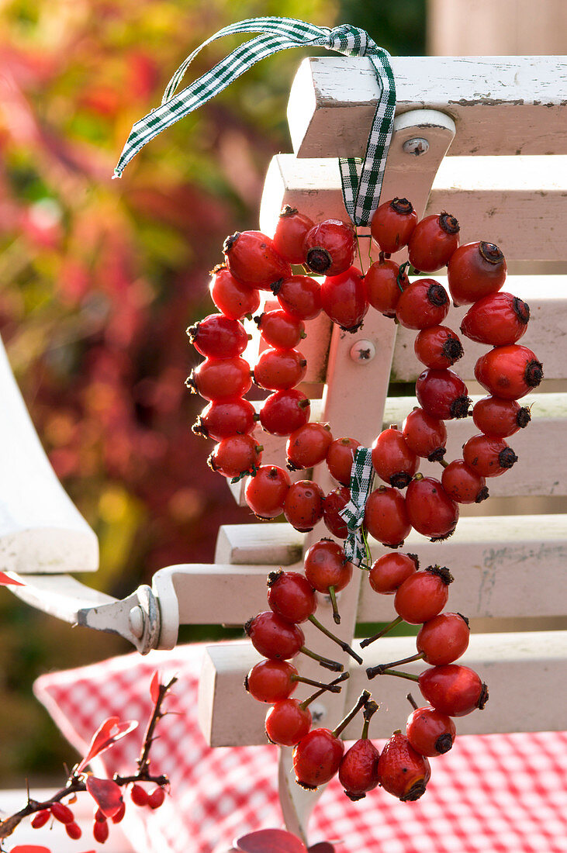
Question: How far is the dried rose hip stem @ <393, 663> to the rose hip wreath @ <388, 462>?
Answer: 7.3 cm

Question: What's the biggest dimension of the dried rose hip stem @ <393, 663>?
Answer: 2.2 cm

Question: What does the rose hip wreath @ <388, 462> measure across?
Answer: 11.3 cm

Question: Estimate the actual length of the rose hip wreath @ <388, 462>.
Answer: 21.6 cm

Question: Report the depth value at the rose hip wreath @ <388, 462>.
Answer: 50.3 cm

